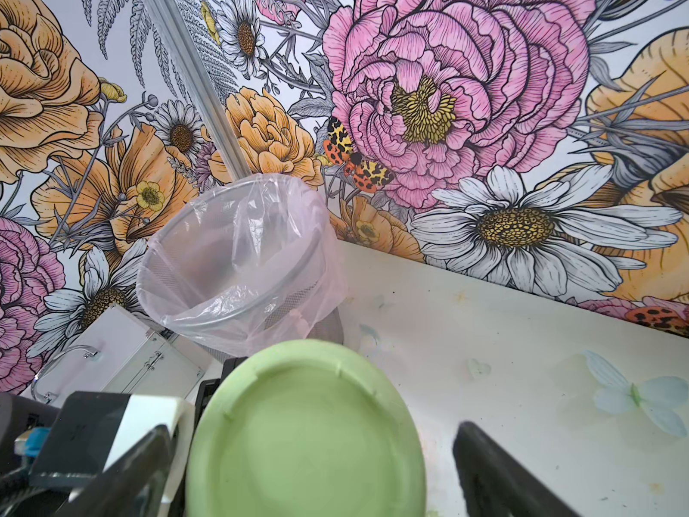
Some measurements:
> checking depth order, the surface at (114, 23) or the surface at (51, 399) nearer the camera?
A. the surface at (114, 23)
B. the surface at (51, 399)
B. the surface at (51, 399)
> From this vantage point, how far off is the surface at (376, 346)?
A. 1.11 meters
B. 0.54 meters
B. 0.54 meters
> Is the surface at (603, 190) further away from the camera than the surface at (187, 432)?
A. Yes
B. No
A. Yes
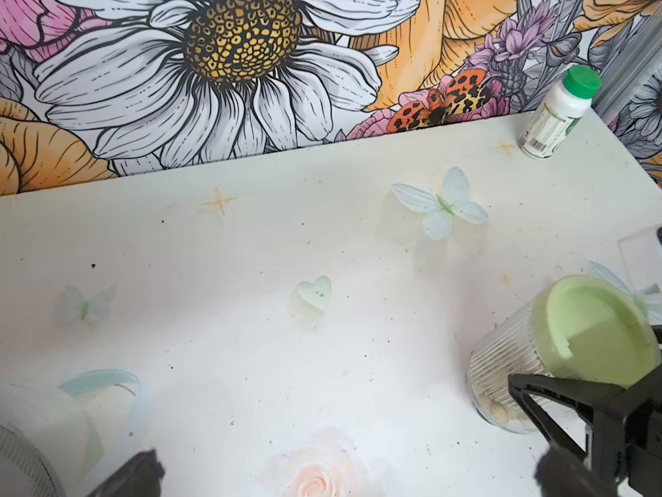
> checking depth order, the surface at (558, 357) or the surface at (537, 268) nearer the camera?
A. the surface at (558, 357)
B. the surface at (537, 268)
A. the surface at (558, 357)
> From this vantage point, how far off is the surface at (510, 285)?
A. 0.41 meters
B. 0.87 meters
A. 0.41 meters
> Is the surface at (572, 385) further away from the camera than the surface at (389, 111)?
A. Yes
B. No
B. No
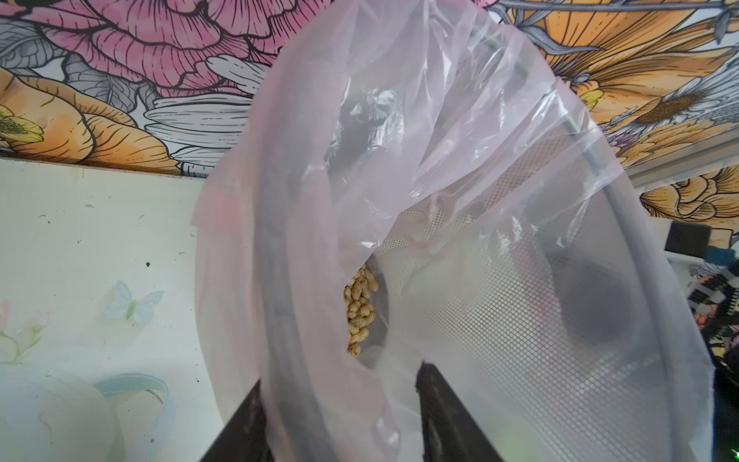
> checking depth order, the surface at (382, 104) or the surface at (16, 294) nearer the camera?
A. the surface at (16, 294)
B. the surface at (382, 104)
B. the surface at (382, 104)
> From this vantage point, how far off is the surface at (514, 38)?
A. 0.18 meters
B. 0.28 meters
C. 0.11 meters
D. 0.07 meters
A. 0.18 meters
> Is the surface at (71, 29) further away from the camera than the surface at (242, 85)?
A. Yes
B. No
B. No
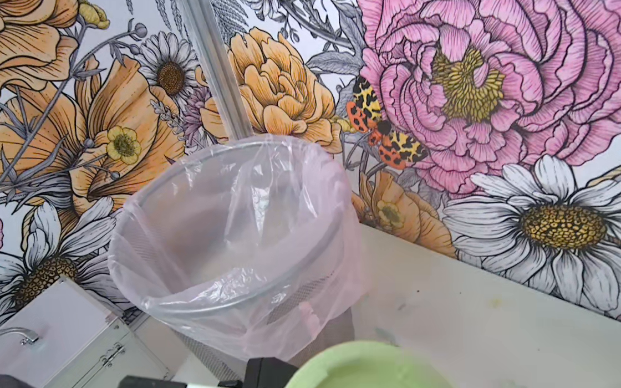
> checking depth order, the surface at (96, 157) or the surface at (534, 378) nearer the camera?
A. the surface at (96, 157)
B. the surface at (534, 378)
B. the surface at (534, 378)
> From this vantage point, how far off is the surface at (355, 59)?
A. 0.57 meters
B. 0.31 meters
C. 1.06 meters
A. 0.57 meters
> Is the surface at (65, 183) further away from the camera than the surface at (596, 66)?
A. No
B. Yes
B. Yes
